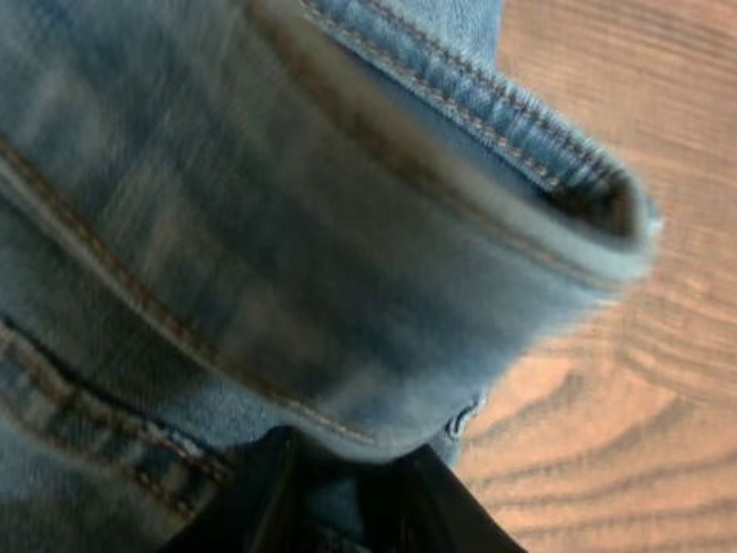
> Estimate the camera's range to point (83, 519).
The estimated depth of point (83, 519) from the camera is 0.111 m.
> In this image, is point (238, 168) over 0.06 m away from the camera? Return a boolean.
true
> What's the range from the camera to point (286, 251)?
Looking through the camera, point (286, 251) is about 0.109 m away.
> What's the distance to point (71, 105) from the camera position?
Relative to the camera, point (71, 105) sits at a depth of 0.103 m.
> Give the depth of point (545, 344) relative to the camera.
Point (545, 344) sits 0.125 m from the camera.
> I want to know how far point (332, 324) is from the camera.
Point (332, 324) lies at roughly 0.111 m from the camera.
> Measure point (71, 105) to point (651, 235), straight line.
The 3D distance between point (71, 105) and point (651, 235) comes to 0.138 m.
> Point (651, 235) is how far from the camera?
The distance from the camera to point (651, 235) is 0.126 m.
